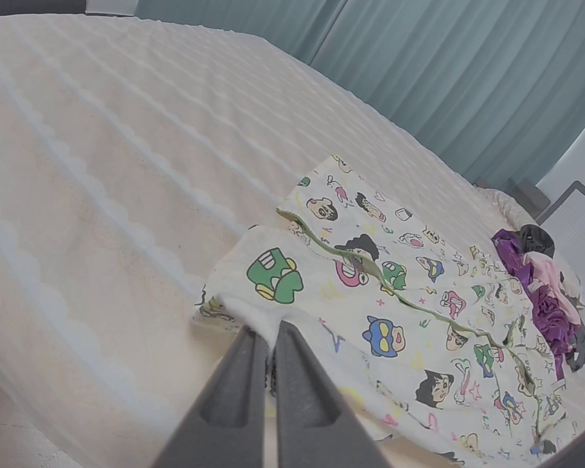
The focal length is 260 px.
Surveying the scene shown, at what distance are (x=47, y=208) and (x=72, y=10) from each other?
7.021 ft

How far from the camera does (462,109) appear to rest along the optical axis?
4.371 feet

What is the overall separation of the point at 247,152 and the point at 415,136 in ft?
5.003

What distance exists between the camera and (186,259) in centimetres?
18.7

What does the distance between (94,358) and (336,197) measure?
1.052ft

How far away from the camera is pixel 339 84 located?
1457 millimetres

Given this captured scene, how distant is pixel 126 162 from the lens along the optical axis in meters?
0.209

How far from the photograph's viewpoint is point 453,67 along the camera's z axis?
121.5cm

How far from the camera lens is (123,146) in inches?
8.57

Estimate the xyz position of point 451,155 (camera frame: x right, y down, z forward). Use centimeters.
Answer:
(102.3, -46.6, 150.6)

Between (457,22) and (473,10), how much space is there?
12.6 cm

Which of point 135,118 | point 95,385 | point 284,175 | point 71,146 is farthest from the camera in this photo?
point 284,175

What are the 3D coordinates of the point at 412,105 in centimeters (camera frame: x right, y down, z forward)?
(74.5, -74.7, 141.0)

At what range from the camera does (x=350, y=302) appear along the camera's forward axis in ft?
0.788

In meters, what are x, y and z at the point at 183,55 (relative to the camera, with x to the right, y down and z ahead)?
(-0.236, -0.382, 0.459)

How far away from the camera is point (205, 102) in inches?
14.38

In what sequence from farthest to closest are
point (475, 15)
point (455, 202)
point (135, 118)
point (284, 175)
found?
point (475, 15) → point (455, 202) → point (284, 175) → point (135, 118)

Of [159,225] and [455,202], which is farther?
[455,202]

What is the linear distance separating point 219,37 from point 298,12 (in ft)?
2.868

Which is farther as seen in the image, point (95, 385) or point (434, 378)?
point (434, 378)

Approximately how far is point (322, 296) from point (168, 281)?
0.125 m

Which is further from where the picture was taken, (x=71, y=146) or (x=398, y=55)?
(x=398, y=55)

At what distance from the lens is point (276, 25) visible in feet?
4.386
